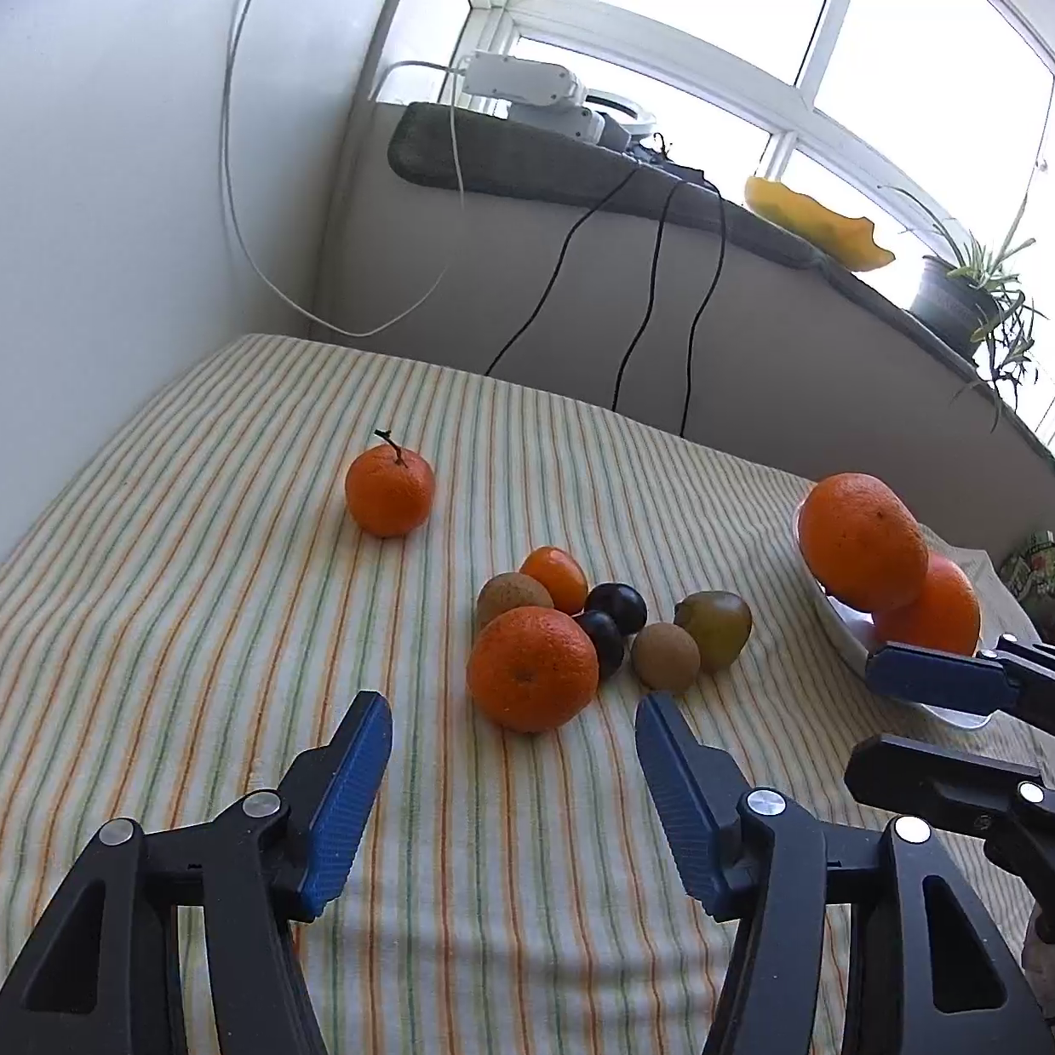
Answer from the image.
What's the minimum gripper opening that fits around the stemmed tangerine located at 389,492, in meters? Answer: 0.04 m
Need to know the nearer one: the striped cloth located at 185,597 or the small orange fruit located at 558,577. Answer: the striped cloth
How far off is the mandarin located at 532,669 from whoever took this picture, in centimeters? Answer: 15 cm
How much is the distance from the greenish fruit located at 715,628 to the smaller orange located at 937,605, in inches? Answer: 6 in
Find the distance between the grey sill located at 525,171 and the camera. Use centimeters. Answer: 37 cm
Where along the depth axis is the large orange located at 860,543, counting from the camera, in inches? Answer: 8 in
